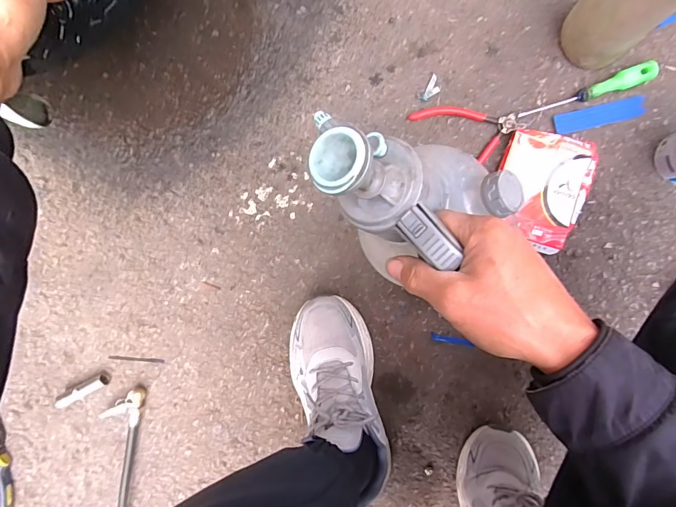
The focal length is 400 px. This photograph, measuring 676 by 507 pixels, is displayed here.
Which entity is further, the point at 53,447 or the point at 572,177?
the point at 53,447

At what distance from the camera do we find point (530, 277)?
23.6cm

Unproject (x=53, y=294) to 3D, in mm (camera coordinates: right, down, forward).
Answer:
(-422, 62, 656)

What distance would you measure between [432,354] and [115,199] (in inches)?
20.29

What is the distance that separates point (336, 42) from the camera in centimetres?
55.1

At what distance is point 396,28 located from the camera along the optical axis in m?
0.535

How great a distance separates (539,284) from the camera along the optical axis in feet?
0.770

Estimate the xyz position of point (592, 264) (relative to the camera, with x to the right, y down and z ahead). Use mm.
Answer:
(352, 16, 511)

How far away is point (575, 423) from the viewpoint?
8.64 inches

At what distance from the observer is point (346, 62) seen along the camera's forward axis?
0.551 meters

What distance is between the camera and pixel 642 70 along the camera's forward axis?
46.4 centimetres

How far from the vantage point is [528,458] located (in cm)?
50.5

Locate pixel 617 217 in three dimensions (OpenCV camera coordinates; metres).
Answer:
(0.381, -0.049, 0.500)

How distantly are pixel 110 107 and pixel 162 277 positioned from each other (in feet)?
0.837

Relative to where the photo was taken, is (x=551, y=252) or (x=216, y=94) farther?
(x=216, y=94)

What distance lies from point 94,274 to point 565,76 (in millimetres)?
728

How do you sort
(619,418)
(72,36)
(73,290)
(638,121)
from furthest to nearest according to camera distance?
(73,290)
(638,121)
(72,36)
(619,418)

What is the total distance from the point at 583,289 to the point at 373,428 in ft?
1.119

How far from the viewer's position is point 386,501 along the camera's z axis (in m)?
0.589

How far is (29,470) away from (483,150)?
848 mm

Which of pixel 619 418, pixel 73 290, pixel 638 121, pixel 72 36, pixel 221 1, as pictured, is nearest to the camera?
pixel 619 418

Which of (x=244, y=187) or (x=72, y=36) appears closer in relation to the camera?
(x=72, y=36)

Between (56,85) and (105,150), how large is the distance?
11.3 centimetres
